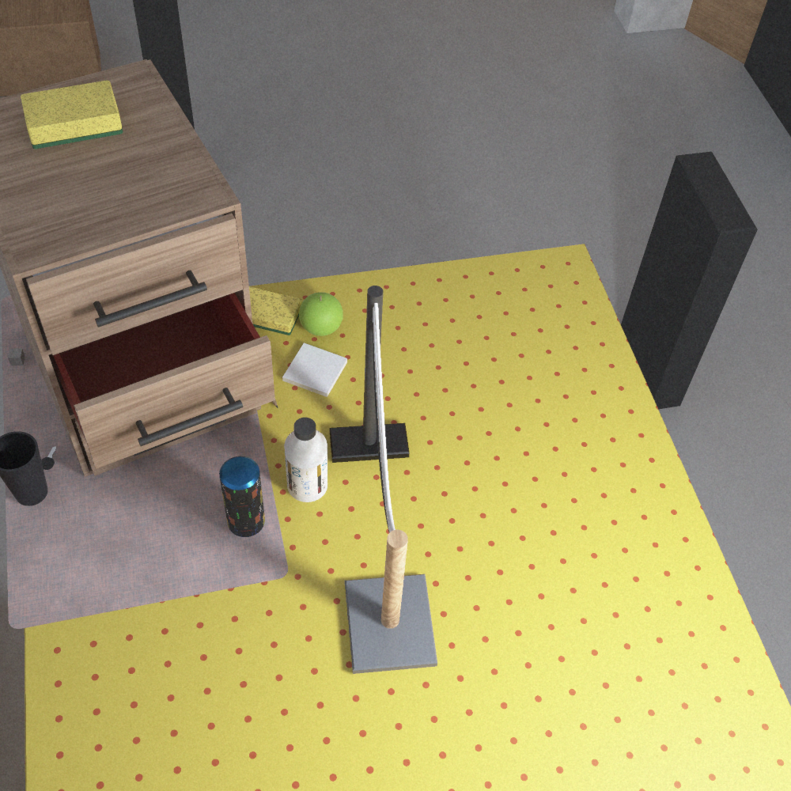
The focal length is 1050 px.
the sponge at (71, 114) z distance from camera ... 1.31 m
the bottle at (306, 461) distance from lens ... 1.44 m
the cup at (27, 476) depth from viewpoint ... 1.43 m
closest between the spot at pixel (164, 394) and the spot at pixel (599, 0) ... The spot at pixel (164, 394)
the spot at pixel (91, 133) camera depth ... 1.33 m
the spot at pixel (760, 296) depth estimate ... 3.08 m
